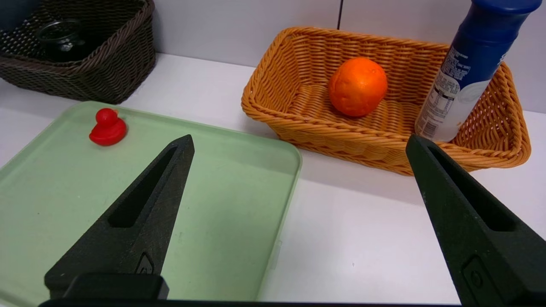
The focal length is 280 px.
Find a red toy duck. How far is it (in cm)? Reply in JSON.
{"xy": [107, 127], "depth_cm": 38.2}
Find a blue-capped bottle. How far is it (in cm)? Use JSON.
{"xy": [464, 73], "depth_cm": 26.7}
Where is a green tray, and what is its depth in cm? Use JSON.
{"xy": [213, 204], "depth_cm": 32.9}
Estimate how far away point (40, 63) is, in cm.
35.5
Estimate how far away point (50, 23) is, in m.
0.50
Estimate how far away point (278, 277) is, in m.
0.28
